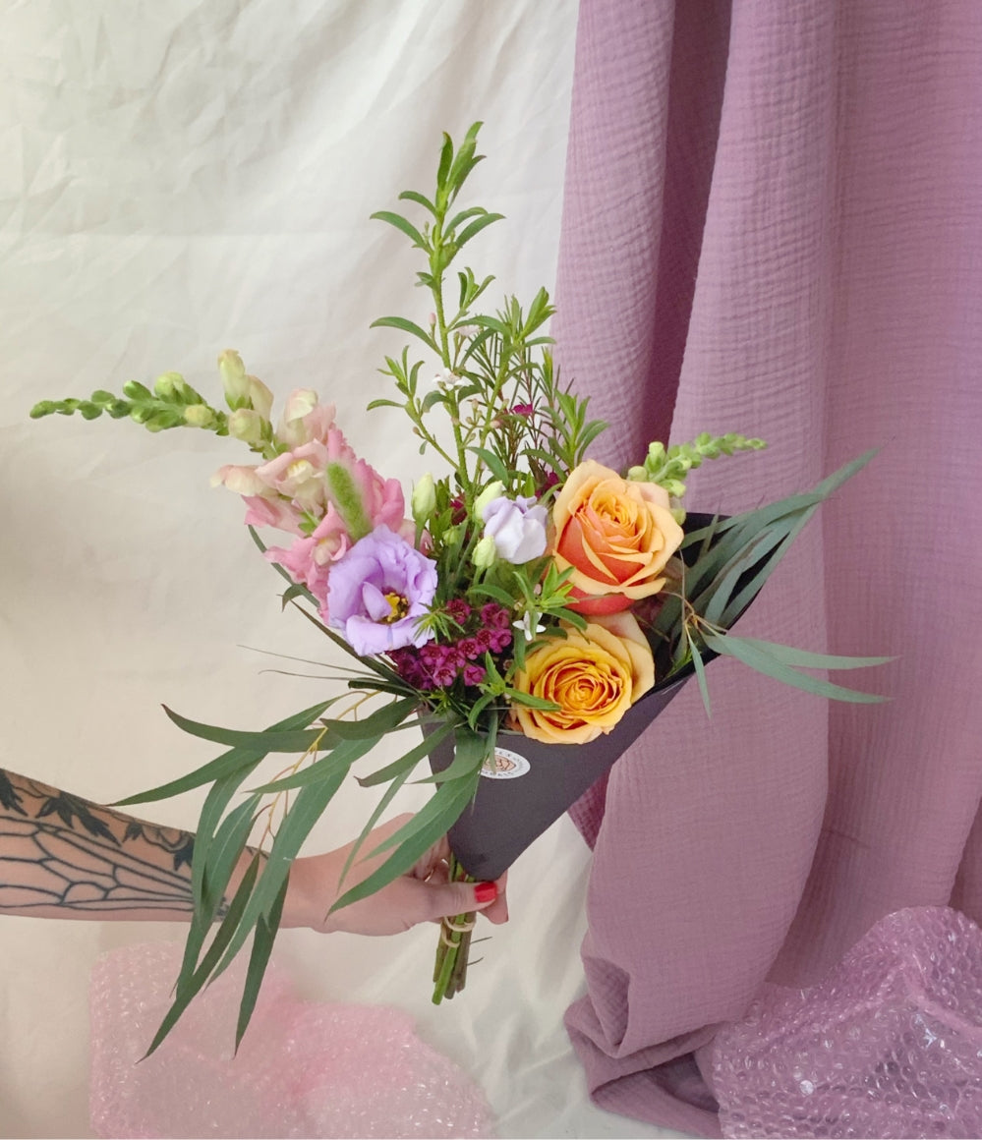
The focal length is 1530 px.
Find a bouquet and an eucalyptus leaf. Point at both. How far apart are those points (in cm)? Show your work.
Bouquet: pixel (456, 596), depth ≈ 71.3 cm
Eucalyptus leaf: pixel (226, 761), depth ≈ 73.6 cm
Offset in the image plane ≈ 13.7 cm
Depth offset = 73.6 − 71.3 = 2.3 cm
Straight-line distance = √(offset in the image plane² + depth offset²) = √(13.7² + 2.3²) = 13.9 cm
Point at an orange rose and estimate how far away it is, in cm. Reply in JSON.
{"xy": [612, 539], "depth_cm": 67.1}
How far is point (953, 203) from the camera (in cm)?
95.1
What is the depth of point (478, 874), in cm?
96.2
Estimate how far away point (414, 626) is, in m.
0.670
